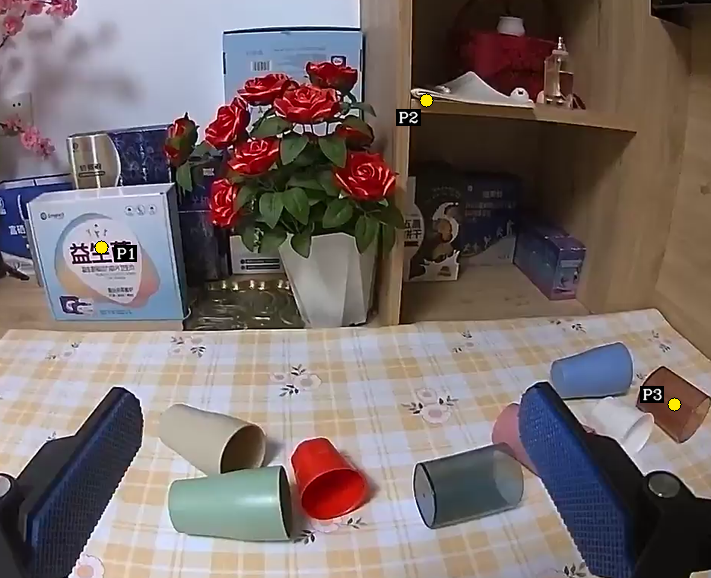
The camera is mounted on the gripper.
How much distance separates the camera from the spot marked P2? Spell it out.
fifty-nine centimetres

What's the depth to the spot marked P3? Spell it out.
forty-nine centimetres

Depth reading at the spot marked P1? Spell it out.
seventy-two centimetres

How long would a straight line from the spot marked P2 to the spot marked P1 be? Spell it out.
fifty-eight centimetres

